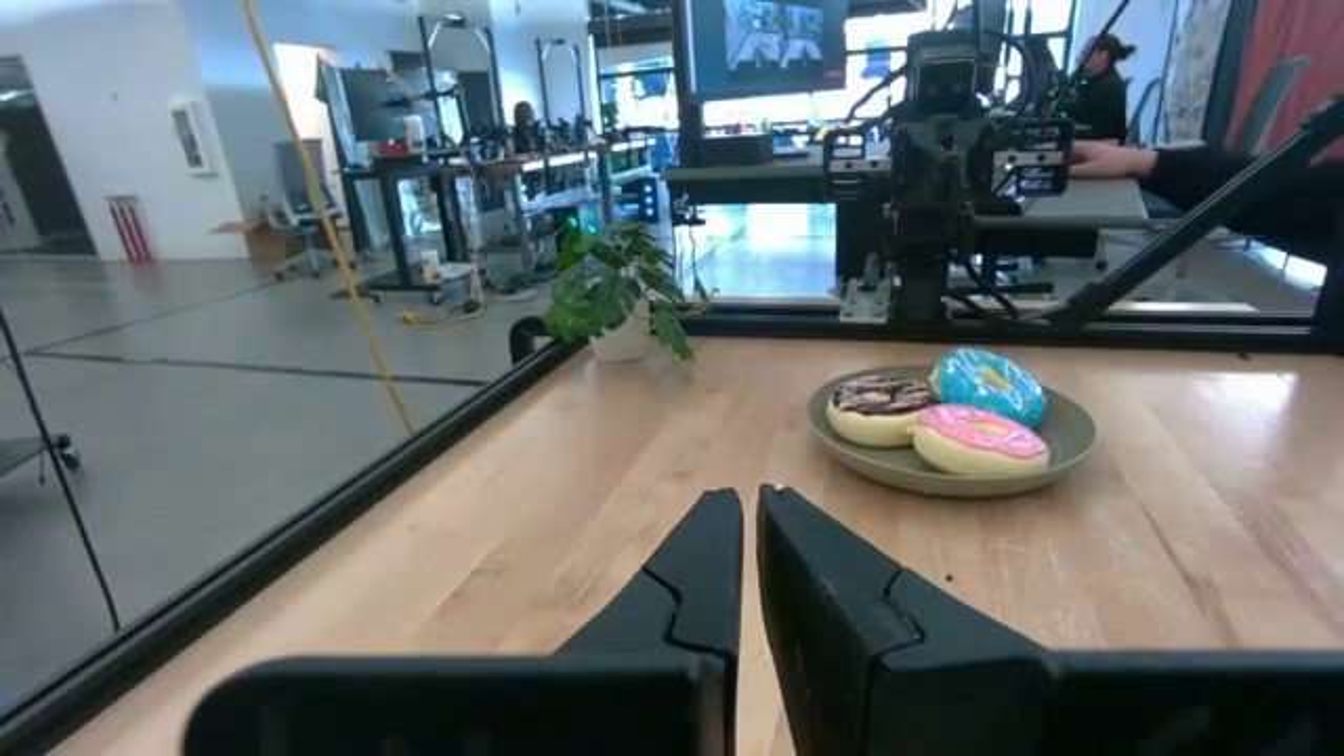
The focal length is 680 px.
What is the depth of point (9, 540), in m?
1.898
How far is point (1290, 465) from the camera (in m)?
0.437
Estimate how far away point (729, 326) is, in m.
0.768
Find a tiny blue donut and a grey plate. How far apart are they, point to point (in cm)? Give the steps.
Tiny blue donut: at (977, 379), depth: about 49.4 cm
Grey plate: at (893, 465), depth: about 42.6 cm
Offset in the image plane: about 10.0 cm
Depth offset = 49.4 - 42.6 = 6.8 cm
Distance = sqrt(offset in the image plane^2 + depth offset^2) = sqrt(10.0^2 + 6.8^2) = 12.1 cm
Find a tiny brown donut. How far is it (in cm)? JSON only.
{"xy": [874, 406], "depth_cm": 50.4}
